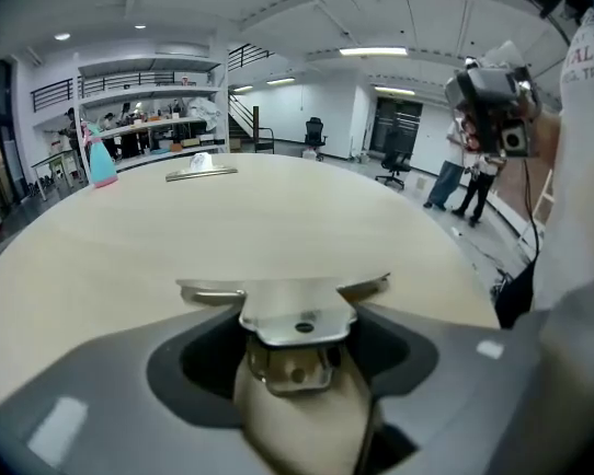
Q: Compute the depth of the point at (219, 240) in camera coordinates.
a: 4.7 cm
b: 9.2 cm
c: 2.4 cm
d: 18.1 cm
A: d: 18.1 cm
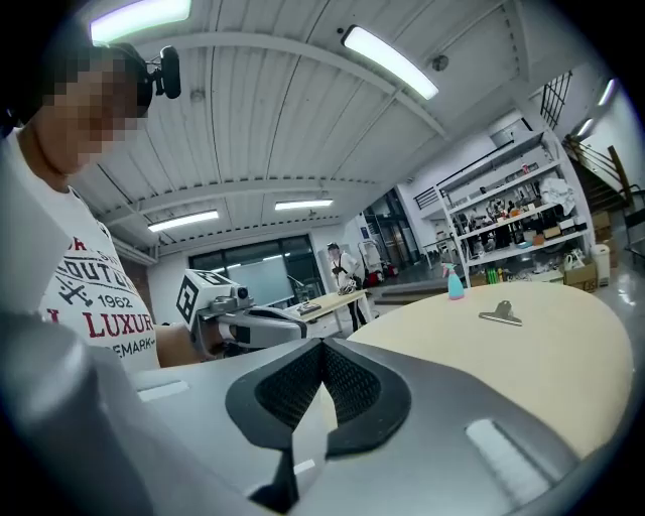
Q: Compute the depth of the point at (282, 286) in camera coordinates.
a: 415.6 cm
b: 827.5 cm
c: 208.7 cm
d: 1647.4 cm
A: a: 415.6 cm
